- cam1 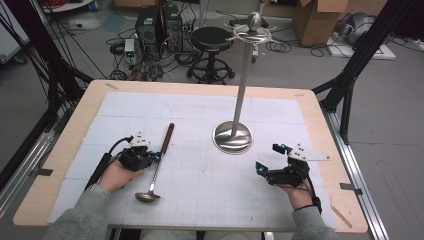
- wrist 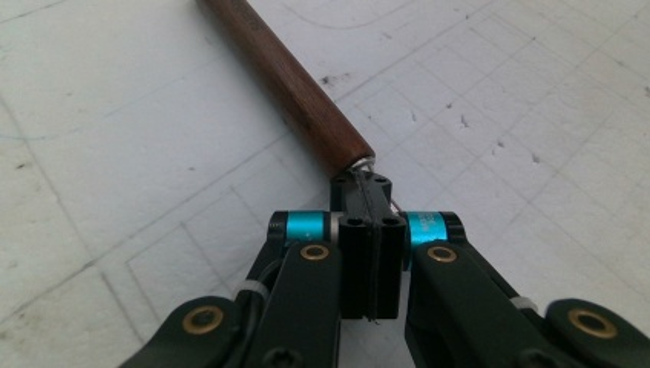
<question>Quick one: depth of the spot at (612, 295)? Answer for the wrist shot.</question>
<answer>106 millimeters</answer>
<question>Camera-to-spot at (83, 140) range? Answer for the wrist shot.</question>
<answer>121 millimeters</answer>
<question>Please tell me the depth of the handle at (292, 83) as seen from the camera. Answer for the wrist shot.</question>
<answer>111 millimeters</answer>
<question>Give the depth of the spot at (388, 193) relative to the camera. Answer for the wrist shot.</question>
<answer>93 millimeters</answer>
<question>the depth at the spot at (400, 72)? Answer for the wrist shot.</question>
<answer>146 millimeters</answer>
